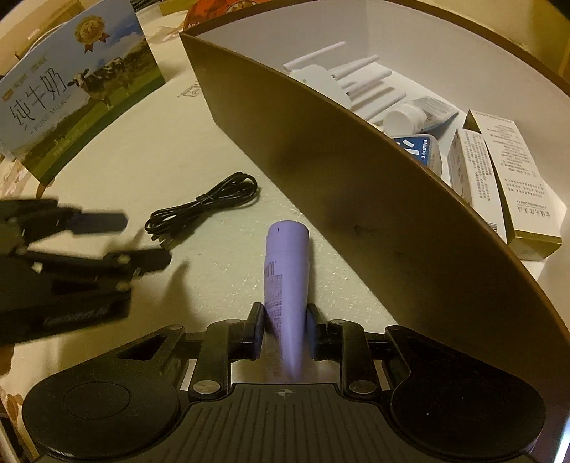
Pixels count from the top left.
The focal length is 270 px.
### Tell me how far into the scene the purple tube at pixel (286, 270) sits, measured from the camera. Tell me briefly.
Depth: 0.14 m.

### Does a 0.009 m opening suffice to grasp the purple tube at pixel (286, 270) across its width?
no

### the depth at the milk carton at pixel (78, 103)? Answer in a sentence.
It's about 0.27 m away.

